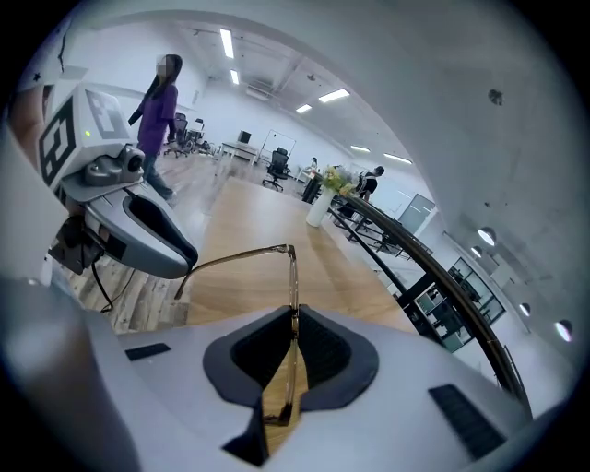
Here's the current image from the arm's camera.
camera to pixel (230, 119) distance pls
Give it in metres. It's 4.289 metres away.
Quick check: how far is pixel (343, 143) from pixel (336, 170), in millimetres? Approximately 6151 millimetres.
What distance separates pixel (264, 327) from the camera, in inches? Roughly 3.0 inches.
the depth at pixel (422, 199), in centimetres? Pixel (422, 199) sits about 367.6 centimetres away.
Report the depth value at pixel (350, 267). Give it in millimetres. Maybe 626 millimetres.
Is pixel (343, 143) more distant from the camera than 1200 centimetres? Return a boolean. false
